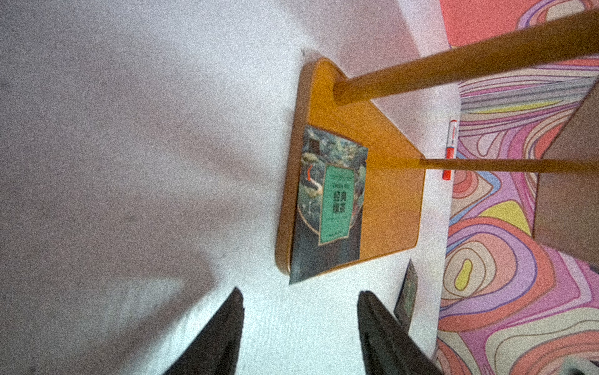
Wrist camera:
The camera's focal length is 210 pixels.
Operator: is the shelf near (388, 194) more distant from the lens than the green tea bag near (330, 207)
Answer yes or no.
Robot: Yes.
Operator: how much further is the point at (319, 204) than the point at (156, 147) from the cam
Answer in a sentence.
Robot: That's about 5.6 cm.
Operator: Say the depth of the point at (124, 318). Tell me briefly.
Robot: Roughly 7.7 cm from the viewpoint.
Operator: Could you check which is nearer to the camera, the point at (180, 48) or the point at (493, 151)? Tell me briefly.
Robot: the point at (180, 48)
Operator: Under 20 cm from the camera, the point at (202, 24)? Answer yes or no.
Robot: Yes.
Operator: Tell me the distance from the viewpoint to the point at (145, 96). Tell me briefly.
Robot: Looks like 7.7 cm.
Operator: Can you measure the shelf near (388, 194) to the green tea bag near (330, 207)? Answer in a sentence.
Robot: I'd say 11.7 cm.
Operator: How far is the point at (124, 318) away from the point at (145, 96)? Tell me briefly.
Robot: Around 7.7 cm, point to point.
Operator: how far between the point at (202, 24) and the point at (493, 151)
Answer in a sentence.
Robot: I'd say 85.5 cm.
